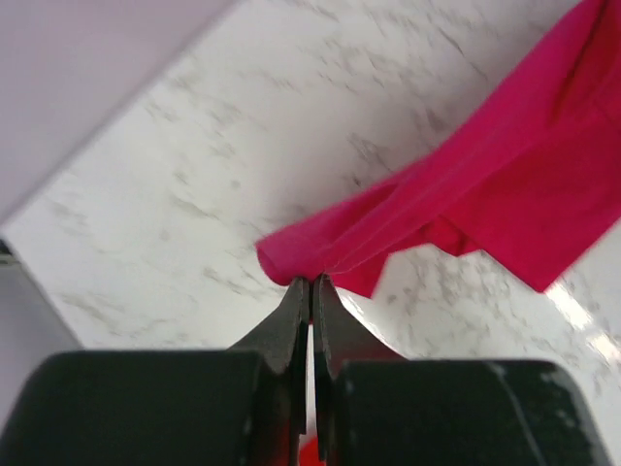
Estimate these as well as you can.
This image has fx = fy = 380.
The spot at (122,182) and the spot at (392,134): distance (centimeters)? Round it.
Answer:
About 34 cm
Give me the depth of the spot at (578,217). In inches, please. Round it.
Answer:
About 13 in
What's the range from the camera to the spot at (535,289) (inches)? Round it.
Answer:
About 16 in
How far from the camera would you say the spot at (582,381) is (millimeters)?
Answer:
About 405 mm
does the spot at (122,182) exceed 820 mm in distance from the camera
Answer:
No
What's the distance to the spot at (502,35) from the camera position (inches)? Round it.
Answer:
About 17 in
